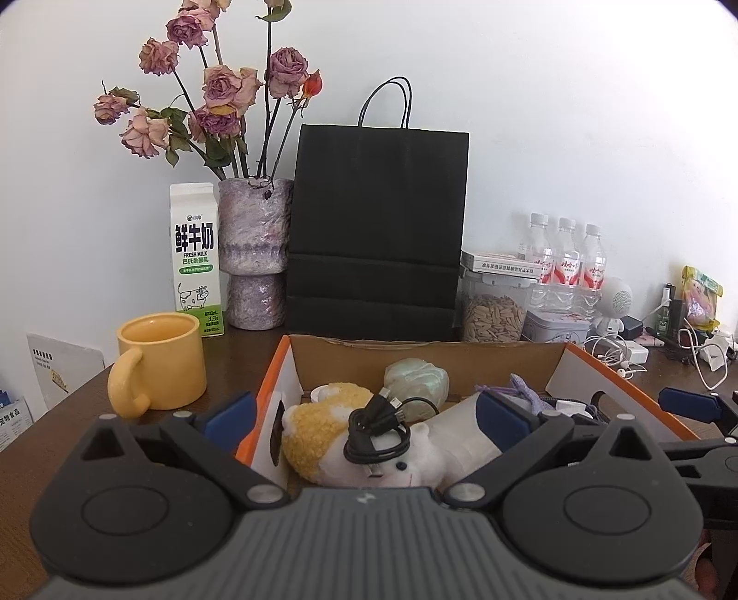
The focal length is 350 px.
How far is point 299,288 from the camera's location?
511 mm

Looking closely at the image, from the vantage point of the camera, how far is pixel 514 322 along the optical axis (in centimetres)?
50.0

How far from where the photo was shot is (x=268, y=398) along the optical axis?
227mm

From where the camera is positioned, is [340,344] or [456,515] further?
[340,344]

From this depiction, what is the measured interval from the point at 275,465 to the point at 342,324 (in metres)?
0.321

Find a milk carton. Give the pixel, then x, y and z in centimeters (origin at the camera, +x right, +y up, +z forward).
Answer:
(196, 258), at (-24.4, 7.2, 44.9)

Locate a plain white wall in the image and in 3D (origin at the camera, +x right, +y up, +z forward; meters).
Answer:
[553, 115], at (0.356, 0.366, 0.510)

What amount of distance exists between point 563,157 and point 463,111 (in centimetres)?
21.2

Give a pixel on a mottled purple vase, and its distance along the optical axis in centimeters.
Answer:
(256, 249), 48.6 centimeters

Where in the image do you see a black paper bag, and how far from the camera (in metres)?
(378, 230), 0.484 metres

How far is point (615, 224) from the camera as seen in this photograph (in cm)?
55.7

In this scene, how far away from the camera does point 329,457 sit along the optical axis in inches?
8.12

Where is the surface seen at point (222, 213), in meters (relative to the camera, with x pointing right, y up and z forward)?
(-0.220, 0.144, 0.478)

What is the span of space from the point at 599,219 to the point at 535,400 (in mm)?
530

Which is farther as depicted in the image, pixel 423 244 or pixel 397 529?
pixel 423 244

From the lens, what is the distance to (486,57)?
487mm

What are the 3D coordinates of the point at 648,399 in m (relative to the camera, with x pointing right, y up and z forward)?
(0.251, -0.081, 0.223)

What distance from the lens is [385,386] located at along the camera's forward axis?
1.065 feet

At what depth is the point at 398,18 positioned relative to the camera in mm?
472

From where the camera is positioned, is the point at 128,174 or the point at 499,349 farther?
the point at 128,174

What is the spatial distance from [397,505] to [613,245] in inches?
28.95
